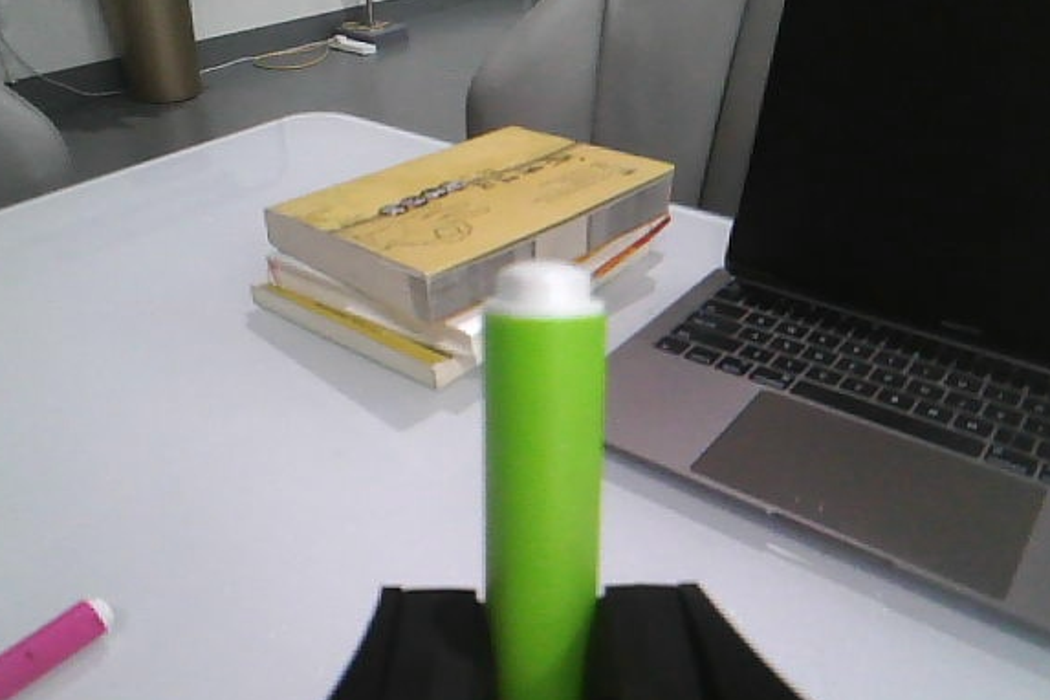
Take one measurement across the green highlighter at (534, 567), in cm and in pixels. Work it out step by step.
Physical size: about 1.3 cm
Edges: (486, 567), (598, 567)
Size in pixels = 598 - 486 = 112 px
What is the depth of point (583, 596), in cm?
10.5
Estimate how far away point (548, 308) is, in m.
0.094
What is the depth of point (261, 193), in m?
0.700
